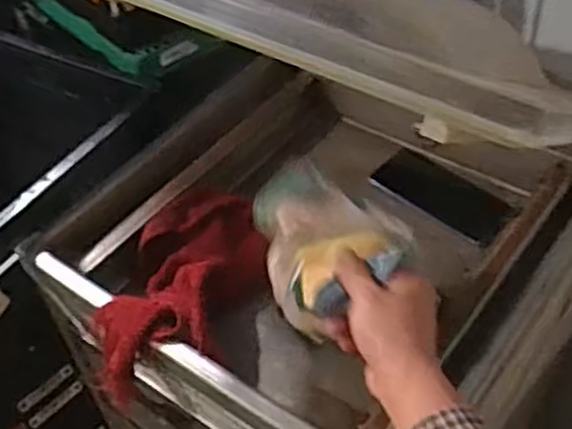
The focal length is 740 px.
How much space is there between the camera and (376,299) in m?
0.51

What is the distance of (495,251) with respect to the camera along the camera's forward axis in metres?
0.75

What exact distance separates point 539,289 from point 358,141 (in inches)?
13.16

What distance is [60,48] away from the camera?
118.8 centimetres

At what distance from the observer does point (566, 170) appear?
0.81 meters

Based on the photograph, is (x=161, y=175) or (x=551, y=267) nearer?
(x=551, y=267)

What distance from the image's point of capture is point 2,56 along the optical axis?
1.07 metres

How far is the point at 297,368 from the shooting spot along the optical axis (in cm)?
71.7

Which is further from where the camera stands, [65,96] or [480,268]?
[65,96]

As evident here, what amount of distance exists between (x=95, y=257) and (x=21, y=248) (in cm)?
7.5

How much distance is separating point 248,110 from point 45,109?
361mm

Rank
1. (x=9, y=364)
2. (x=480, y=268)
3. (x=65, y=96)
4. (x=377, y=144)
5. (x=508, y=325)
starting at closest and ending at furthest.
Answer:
(x=508, y=325) < (x=480, y=268) < (x=9, y=364) < (x=377, y=144) < (x=65, y=96)

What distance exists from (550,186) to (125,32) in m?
0.53

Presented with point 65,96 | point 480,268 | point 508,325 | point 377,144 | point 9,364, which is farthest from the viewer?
point 65,96

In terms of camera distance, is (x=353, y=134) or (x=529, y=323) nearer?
(x=529, y=323)

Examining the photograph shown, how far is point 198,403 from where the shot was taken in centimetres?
70.8

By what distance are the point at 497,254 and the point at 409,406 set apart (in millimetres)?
312

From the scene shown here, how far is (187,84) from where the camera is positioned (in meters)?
0.95

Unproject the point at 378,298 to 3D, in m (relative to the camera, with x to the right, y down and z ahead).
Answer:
(0.064, 0.058, 0.514)

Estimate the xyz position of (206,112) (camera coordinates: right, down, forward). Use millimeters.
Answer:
(-98, -126, 923)

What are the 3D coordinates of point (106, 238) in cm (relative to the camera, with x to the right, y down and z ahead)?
(-19.5, 2.6, 81.2)

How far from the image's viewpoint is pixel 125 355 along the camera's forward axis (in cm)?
67.8

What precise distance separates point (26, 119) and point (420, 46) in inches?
27.86
